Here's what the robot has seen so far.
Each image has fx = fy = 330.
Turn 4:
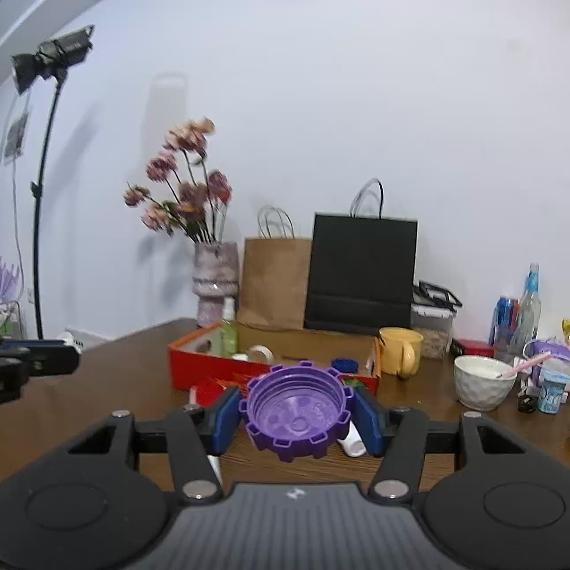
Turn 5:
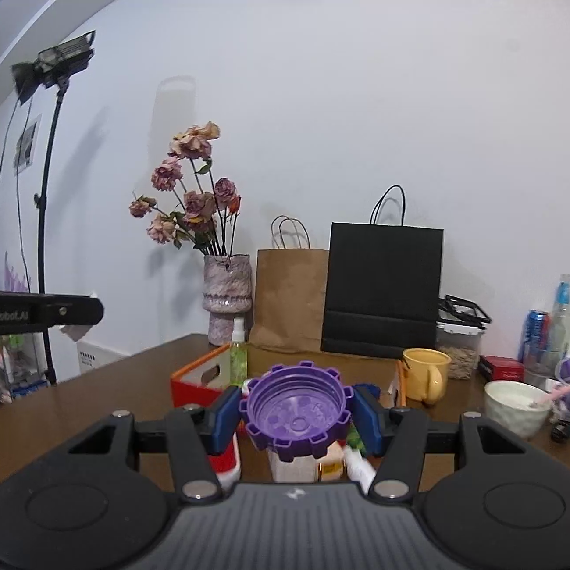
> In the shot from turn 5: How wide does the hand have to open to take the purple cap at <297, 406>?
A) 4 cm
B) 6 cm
A) 4 cm
